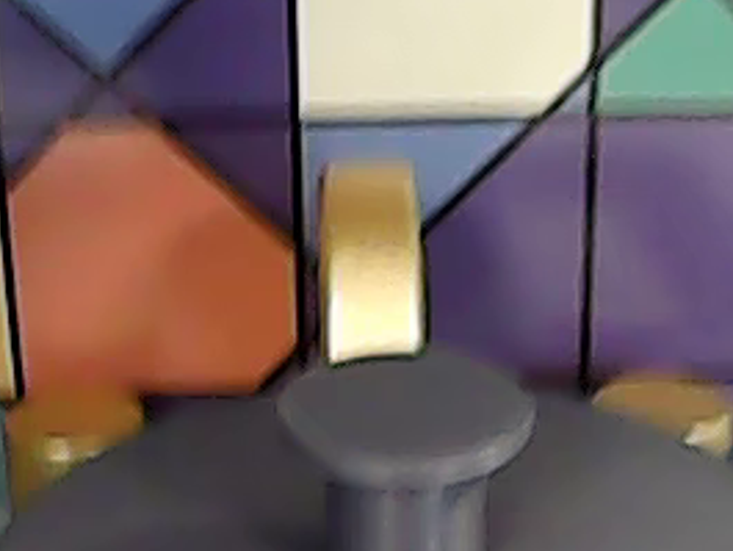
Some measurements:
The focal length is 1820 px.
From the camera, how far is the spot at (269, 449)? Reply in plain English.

It's about 0.226 m away.

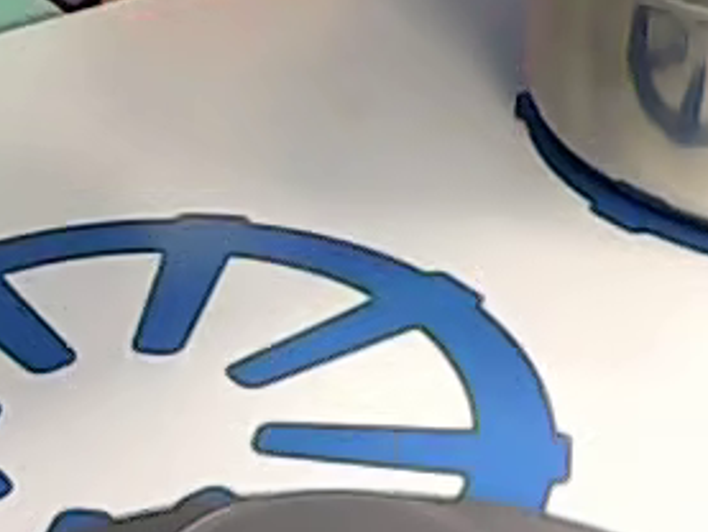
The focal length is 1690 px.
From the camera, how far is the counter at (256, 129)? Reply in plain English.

It's about 0.259 m away.

